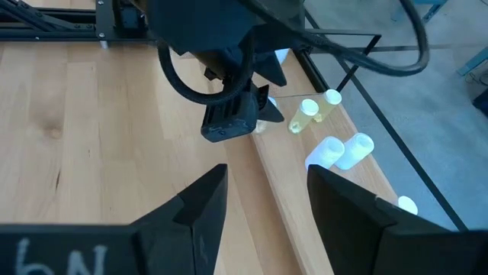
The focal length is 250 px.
what depth is the white bottle at pixel [360, 145] at
Options: 82 mm | 169 mm | 40 mm | 348 mm
348 mm

How big is the sideways gap from the hand to the white bottle at pixel [360, 145], and which way?
Options: left by 153 mm | right by 153 mm
right by 153 mm

How far is the white ribbed cap at pixel [309, 106] from where the fingertips are?
Options: 189 mm | 278 mm | 129 mm | 87 mm
278 mm

